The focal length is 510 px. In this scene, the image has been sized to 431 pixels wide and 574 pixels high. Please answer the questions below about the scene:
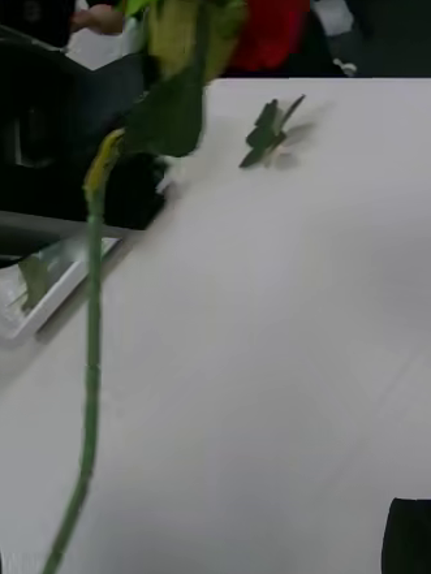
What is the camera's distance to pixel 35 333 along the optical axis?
0.73 meters

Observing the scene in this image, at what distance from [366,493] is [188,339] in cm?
23.7

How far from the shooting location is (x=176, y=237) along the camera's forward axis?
65.1 centimetres

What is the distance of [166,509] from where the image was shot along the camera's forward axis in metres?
0.43

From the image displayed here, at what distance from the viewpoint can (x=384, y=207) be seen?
472 mm

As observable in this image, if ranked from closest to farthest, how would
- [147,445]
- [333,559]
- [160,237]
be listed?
[333,559] < [147,445] < [160,237]

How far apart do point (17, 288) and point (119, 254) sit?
0.767 ft

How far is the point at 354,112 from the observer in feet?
1.89

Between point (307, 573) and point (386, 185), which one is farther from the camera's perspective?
point (386, 185)

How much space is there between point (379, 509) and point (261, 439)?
0.11 metres

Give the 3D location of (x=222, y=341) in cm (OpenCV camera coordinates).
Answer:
(0.6, 5.2, 50.0)

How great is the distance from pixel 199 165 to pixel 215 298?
25.6 cm

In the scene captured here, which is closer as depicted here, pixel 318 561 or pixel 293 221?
pixel 318 561

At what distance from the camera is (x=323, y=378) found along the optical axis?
41.1 cm

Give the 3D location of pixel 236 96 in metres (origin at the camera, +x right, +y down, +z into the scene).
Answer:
(0.032, -0.290, 0.770)

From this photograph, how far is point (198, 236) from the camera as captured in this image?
621 millimetres

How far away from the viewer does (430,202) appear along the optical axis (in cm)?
44.6

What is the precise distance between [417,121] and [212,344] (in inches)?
11.68

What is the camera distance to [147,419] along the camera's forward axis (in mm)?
500

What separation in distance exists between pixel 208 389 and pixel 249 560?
14.9cm

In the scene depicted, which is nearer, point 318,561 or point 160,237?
point 318,561

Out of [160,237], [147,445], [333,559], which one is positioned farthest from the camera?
[160,237]

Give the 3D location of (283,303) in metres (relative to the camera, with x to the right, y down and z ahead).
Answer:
(0.062, 0.015, 0.480)
